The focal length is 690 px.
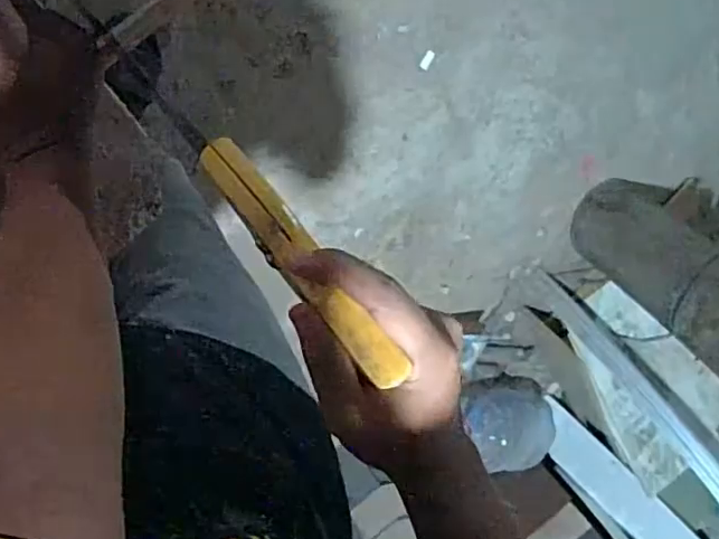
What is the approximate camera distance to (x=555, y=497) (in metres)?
2.030

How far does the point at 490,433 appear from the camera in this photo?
1.843m

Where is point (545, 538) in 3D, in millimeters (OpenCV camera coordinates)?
(654, 862, 2090)

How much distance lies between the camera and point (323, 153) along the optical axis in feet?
4.733

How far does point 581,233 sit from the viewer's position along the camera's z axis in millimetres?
1998

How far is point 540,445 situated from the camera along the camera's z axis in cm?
204.2

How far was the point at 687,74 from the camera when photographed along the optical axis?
1.934 metres

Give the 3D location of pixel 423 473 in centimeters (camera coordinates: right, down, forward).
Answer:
(3.7, 10.6, 35.1)

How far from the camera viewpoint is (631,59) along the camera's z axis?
1.760 metres

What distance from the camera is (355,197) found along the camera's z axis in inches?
61.26

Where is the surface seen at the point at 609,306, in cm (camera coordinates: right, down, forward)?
(82.4, 12.0, 214.1)

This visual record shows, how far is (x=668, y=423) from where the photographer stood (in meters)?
2.031
